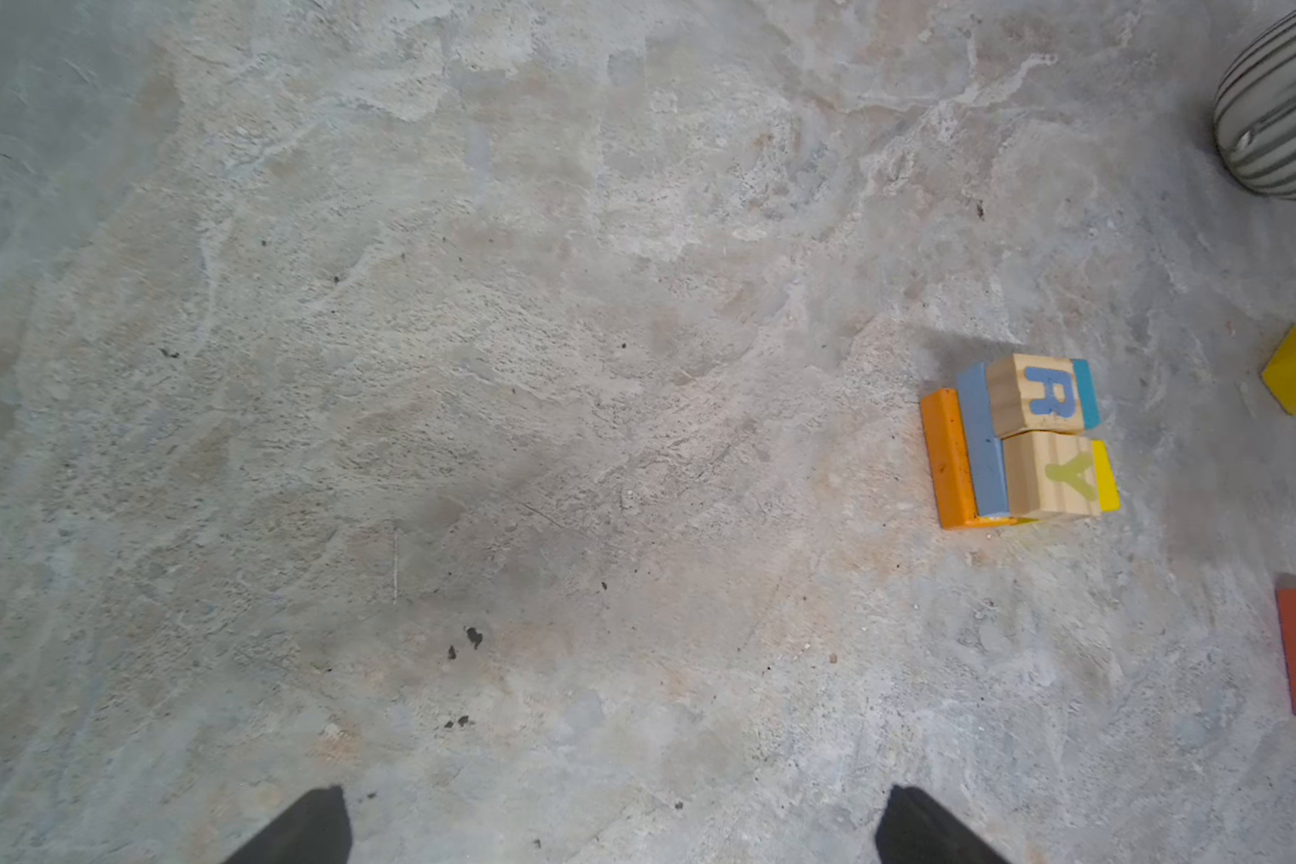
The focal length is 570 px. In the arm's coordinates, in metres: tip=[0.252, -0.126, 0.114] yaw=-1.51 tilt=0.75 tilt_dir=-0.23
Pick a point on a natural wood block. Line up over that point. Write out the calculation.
Natural wood block: at (1049, 461)
Spot straight below the gripper: (529, 728)
Offset right in the picture ~ 0.194 m
Offset up in the picture ~ 0.087 m
Picture right, in the arm's axes = (cos(yaw), sin(yaw)) = (cos(-1.51), sin(-1.51)) = (0.061, -0.998)
Picture up, in the arm's axes = (-sin(yaw), cos(yaw)) = (0.998, 0.061)
Move = offset right * picture right + offset up * picture up = 0.194 * (0.061, -0.998) + 0.087 * (0.998, 0.061) = (0.099, -0.188) m
New position = tip + move = (0.252, -0.126) + (0.099, -0.188) = (0.351, -0.314) m
Distance to move = sqrt(0.099**2 + (-0.188)**2) = 0.212 m
Lined up before the move (within 0.02 m)? 0.212 >= 0.02, so no
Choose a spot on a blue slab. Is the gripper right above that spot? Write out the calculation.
Blue slab: at (986, 461)
Spot straight below the gripper: (529, 728)
Offset right in the picture ~ 0.186 m
Offset up in the picture ~ 0.093 m
Picture right, in the arm's axes = (cos(yaw), sin(yaw)) = (cos(-1.51), sin(-1.51)) = (0.061, -0.998)
Picture up, in the arm's axes = (-sin(yaw), cos(yaw)) = (0.998, 0.061)
Move = offset right * picture right + offset up * picture up = 0.186 * (0.061, -0.998) + 0.093 * (0.998, 0.061) = (0.104, -0.180) m
New position = tip + move = (0.252, -0.126) + (0.104, -0.180) = (0.356, -0.306) m
Distance to move = sqrt(0.104**2 + (-0.180)**2) = 0.208 m
Lined up (within 0.02 m)? 0.208 >= 0.02, so no
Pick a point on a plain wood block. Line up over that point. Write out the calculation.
Plain wood block: at (1032, 383)
Spot straight below the gripper: (529, 728)
Offset right in the picture ~ 0.191 m
Offset up in the picture ~ 0.118 m
Picture right, in the arm's axes = (cos(yaw), sin(yaw)) = (cos(-1.51), sin(-1.51)) = (0.061, -0.998)
Picture up, in the arm's axes = (-sin(yaw), cos(yaw)) = (0.998, 0.061)
Move = offset right * picture right + offset up * picture up = 0.191 * (0.061, -0.998) + 0.118 * (0.998, 0.061) = (0.129, -0.183) m
New position = tip + move = (0.252, -0.126) + (0.129, -0.183) = (0.381, -0.309) m
Distance to move = sqrt(0.129**2 + (-0.183)**2) = 0.224 m
Lined up before the move (within 0.02 m)? 0.224 >= 0.02, so no
